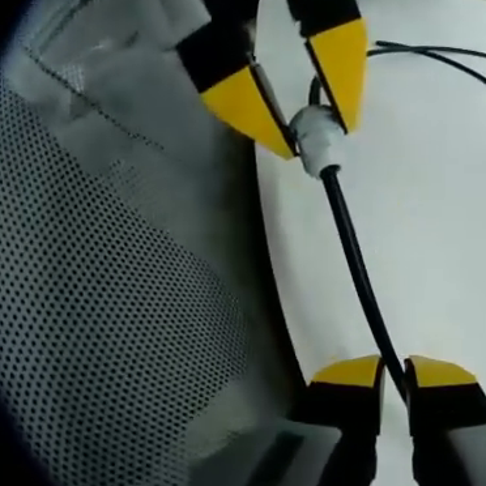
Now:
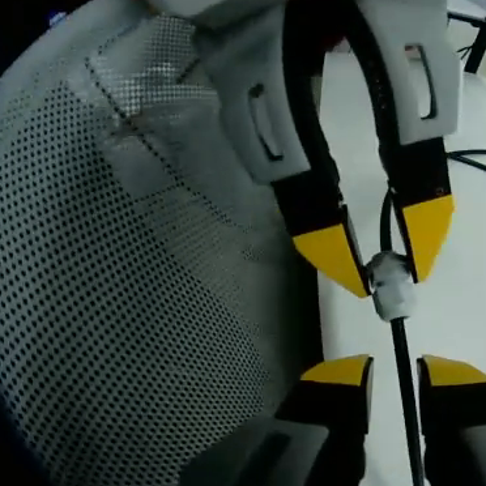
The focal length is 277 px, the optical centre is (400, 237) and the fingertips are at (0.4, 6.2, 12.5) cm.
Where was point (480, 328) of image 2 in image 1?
[443, 219]
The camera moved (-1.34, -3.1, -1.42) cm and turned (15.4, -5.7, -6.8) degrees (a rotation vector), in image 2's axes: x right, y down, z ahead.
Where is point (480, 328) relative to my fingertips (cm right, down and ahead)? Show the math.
Match in image 1: (443, 219)
Lens distortion: too large to triangulate
Depth by eye: about 22.3 cm
Right of the camera: about 6.8 cm
Down from the camera: about 7.9 cm
From the fingertips = (right, down, depth) - fingertips = (6.8, 7.9, 22.3) - (0.4, 6.2, 12.5) = (6.4, 1.7, 9.8) cm
Between the fingers? no
